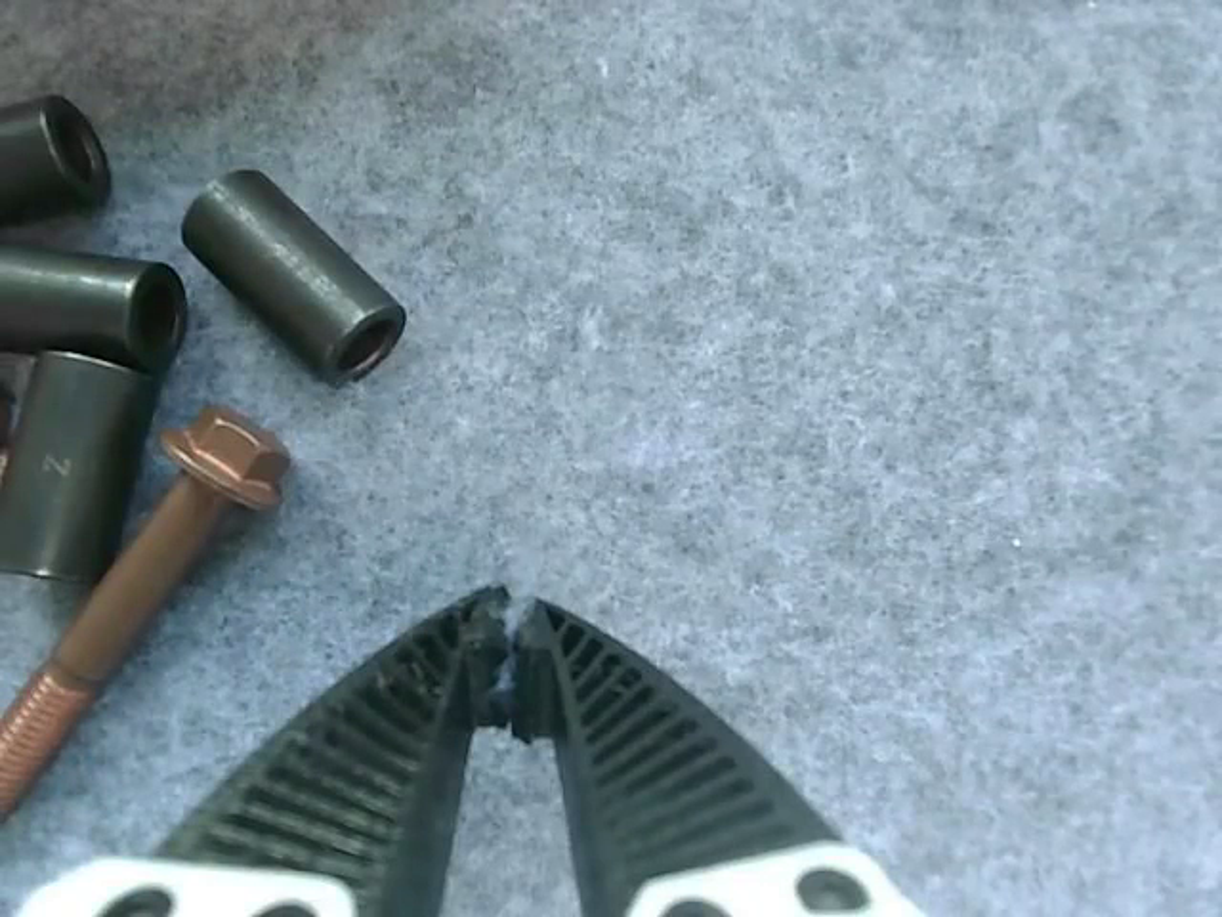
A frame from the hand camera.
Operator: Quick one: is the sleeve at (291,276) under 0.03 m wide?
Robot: yes
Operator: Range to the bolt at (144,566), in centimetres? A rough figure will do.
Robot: Looks like 13 cm.
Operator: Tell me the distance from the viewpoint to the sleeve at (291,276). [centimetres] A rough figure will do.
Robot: That's 13 cm.
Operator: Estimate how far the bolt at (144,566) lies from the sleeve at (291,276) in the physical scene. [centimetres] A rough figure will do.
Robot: roughly 5 cm
